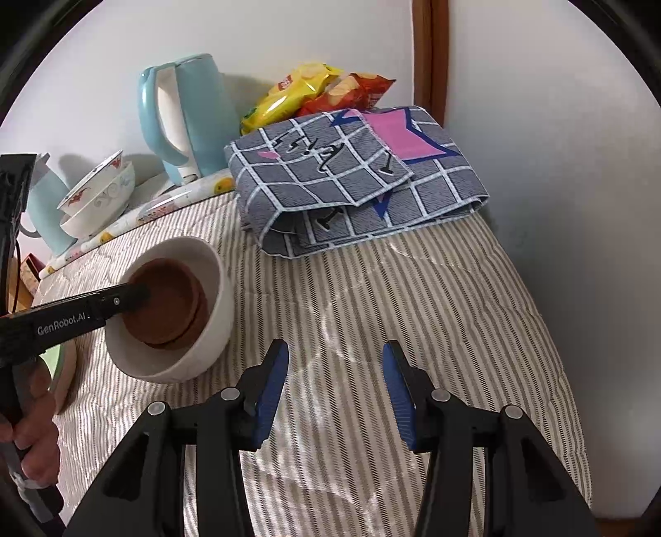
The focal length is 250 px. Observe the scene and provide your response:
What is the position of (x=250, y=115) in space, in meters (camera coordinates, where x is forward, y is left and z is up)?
(0.319, 0.133, 0.259)

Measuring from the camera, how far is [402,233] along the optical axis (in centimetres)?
24.6

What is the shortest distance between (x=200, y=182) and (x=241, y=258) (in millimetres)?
149

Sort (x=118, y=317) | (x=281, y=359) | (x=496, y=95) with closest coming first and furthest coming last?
(x=281, y=359) < (x=118, y=317) < (x=496, y=95)

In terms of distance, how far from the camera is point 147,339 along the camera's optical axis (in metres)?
0.146

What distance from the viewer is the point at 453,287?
20.6cm

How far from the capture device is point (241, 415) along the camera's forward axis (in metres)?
0.067

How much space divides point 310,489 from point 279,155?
12.26 inches

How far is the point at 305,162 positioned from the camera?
25.4 cm

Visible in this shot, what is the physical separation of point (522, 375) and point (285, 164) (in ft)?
0.991

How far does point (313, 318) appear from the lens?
0.202 meters

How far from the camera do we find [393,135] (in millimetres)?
253

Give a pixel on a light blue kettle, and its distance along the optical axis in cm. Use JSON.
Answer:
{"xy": [182, 116], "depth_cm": 24.1}

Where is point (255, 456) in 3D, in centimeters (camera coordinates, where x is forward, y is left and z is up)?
(14.2, 5.6, -12.4)

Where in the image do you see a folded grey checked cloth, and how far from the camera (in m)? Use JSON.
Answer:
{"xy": [355, 178], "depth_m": 0.249}

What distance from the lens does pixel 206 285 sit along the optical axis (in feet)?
0.613

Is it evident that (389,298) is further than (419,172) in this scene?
No

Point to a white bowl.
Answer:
[215,289]

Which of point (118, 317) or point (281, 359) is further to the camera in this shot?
point (118, 317)

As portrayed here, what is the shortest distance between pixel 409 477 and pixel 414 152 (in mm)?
304
